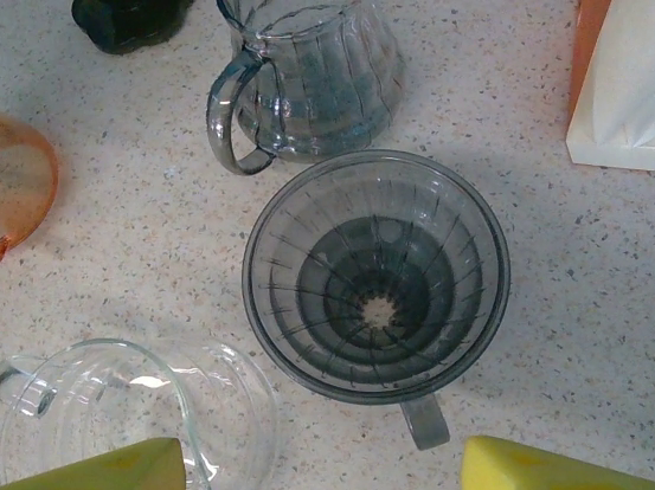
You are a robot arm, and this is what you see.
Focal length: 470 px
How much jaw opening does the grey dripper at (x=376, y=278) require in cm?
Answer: 10.5 centimeters
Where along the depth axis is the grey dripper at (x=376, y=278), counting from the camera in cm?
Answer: 25.1 centimeters
